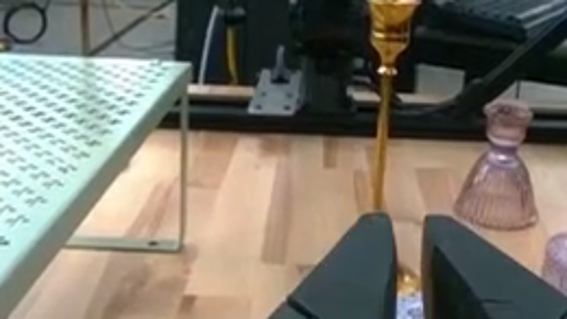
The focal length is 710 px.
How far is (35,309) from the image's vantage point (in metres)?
0.386

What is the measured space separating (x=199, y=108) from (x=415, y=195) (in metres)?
0.247

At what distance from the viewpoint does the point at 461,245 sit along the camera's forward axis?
9.1cm

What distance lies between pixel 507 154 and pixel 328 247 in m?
0.158

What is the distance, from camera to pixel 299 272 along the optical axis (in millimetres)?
426

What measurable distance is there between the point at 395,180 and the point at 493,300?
19.95 inches

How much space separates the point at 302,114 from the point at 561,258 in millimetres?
324

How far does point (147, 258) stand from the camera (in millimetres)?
432

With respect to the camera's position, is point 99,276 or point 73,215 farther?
point 99,276

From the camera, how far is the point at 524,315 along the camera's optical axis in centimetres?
7.1

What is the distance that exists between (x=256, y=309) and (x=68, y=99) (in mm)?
148

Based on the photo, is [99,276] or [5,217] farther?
[99,276]

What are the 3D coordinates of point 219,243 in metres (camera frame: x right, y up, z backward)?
(-0.039, -0.052, -0.449)

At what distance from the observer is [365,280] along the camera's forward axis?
8.1 cm

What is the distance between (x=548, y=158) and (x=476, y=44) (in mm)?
221

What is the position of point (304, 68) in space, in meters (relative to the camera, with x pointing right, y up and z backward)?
(0.022, 0.089, -0.690)

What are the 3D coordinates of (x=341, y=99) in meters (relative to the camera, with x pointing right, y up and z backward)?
(0.057, 0.059, -0.683)

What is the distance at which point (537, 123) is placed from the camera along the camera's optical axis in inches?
26.75

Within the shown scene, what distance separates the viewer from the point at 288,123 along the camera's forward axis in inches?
26.54

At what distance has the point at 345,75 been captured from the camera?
678 millimetres
